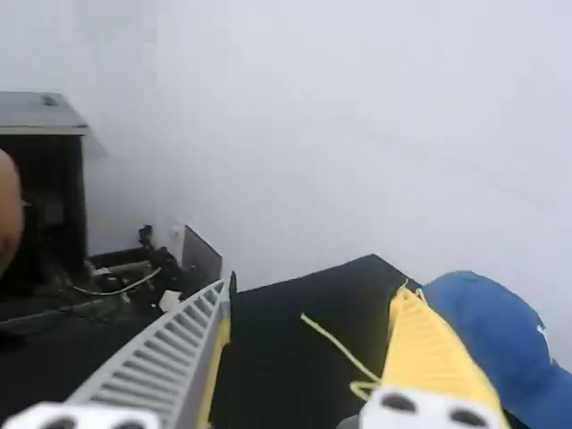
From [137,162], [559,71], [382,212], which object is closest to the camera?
[559,71]

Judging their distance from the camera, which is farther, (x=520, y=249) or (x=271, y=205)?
(x=271, y=205)

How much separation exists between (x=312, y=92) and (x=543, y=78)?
43.6 cm

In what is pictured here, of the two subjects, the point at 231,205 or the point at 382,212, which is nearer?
the point at 382,212

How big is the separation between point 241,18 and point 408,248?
68.5 centimetres

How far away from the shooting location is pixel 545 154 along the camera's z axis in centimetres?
56.4

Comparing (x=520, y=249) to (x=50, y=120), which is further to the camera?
(x=50, y=120)

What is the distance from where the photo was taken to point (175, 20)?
123.3cm

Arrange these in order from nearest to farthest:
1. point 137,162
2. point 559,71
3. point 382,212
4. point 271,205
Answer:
point 559,71 < point 382,212 < point 271,205 < point 137,162

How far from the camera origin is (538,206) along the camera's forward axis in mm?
583

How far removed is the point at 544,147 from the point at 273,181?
0.60 meters

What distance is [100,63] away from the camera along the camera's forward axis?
1.72 metres

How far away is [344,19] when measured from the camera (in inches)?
30.45

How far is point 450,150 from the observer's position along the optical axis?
0.67 metres

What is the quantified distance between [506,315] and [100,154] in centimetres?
173.7

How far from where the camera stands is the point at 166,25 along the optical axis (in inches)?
50.36

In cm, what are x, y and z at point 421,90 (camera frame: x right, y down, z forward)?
(24.4, -19.8, 68.4)

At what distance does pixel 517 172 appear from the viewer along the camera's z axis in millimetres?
596

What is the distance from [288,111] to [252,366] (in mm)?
598

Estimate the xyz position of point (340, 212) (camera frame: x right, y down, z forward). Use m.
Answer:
(0.140, 0.007, 0.870)

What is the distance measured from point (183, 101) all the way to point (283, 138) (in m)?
0.47

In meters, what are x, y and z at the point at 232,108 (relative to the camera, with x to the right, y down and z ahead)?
(-0.116, -0.272, 1.099)

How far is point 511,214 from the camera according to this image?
0.61 meters
